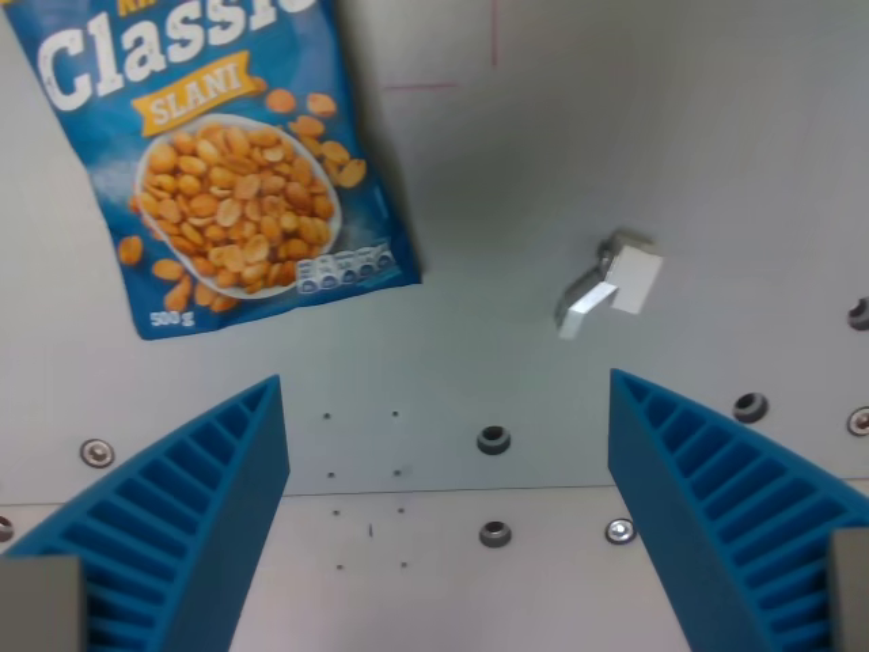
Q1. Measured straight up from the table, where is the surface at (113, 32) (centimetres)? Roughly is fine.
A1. It's 3 cm up.

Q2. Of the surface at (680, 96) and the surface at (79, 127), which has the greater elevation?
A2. The surface at (79, 127) is higher.

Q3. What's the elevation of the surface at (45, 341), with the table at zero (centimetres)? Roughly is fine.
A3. It's 0 cm up.

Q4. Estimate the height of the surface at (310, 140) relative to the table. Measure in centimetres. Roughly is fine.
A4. Its height is 3 cm.

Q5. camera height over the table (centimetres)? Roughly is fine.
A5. It's 39 cm up.

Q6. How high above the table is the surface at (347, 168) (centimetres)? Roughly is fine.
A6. Its height is 3 cm.

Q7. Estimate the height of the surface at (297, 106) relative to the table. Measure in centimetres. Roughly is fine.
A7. Its height is 3 cm.

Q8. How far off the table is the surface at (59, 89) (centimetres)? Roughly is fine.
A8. It's 2 cm up.

